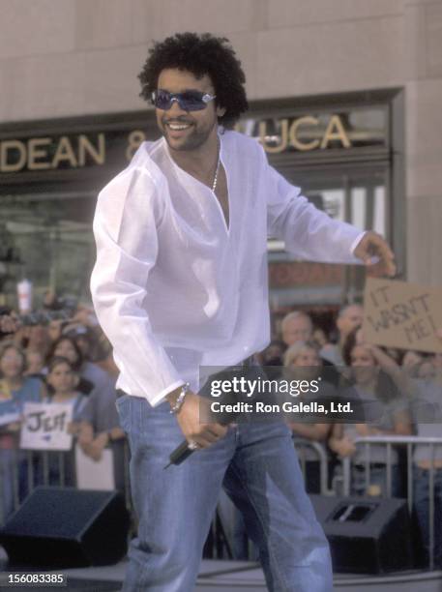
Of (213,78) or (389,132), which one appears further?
(389,132)

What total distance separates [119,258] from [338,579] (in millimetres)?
3511

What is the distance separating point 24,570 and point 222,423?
12.0ft

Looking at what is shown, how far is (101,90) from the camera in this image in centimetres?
970

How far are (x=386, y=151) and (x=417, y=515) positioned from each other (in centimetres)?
325

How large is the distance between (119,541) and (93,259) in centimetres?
336

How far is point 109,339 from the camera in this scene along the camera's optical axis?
3012 mm

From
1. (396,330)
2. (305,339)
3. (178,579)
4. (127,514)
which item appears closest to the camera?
(178,579)

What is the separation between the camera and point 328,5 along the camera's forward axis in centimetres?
909

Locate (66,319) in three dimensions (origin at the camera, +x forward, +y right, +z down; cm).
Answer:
(943, -114, 18)

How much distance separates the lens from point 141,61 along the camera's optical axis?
9586 millimetres

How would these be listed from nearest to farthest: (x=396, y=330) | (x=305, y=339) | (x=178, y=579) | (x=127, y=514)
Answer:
(x=178, y=579)
(x=396, y=330)
(x=127, y=514)
(x=305, y=339)

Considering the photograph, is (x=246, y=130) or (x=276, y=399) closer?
(x=276, y=399)

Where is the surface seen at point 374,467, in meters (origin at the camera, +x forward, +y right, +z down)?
(6.86, 0.83, 0.92)

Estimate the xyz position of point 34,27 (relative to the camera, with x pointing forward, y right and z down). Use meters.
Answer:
(9.90, -1.45, -2.08)

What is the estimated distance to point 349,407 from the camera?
3246 mm

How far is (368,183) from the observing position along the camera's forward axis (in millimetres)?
9133

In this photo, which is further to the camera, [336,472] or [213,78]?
[336,472]

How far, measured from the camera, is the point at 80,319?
9.27 m

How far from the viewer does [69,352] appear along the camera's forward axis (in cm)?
852

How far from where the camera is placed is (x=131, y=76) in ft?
31.5

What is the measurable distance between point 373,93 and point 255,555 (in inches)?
147

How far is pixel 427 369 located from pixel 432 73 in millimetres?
4865
